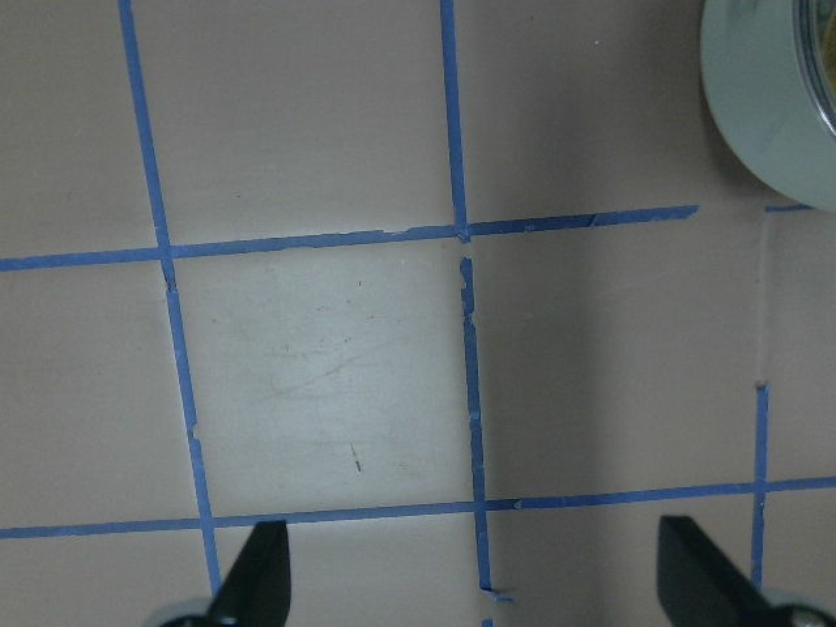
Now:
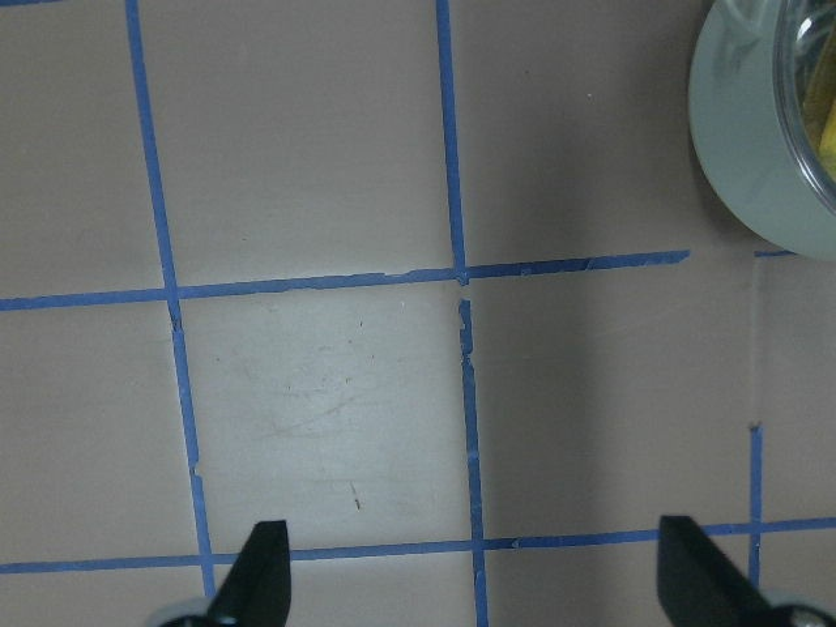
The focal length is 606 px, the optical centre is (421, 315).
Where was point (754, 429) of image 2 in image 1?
[761, 387]
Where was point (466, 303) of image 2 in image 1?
[468, 261]
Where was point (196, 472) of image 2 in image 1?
[194, 435]
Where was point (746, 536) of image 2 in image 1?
[751, 495]
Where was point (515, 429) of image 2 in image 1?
[517, 389]
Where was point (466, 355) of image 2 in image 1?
[468, 315]
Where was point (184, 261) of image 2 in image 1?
[177, 219]
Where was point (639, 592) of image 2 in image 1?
[641, 552]
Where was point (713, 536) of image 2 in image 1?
[717, 496]
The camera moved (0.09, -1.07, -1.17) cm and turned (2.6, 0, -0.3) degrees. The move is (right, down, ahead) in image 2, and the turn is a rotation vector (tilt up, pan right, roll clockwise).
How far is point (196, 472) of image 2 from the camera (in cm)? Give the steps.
Match in image 1: (194, 435)
Lens distortion: small
With the camera's turn undone = (194, 435) rotated by (-2.6, 0, 0.3) degrees = (191, 463)
Shift in y = 463 - 472 = -9 px, too small to triangulate
Depth ≈ 52.5 cm
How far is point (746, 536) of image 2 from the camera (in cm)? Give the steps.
Match in image 1: (751, 495)
Lens distortion: small
With the camera's turn undone = (751, 495) rotated by (-2.6, 0, 0.3) degrees = (755, 527)
Shift in x = 755 - 746 = 9 px, too small to triangulate
Depth ≈ 52.5 cm
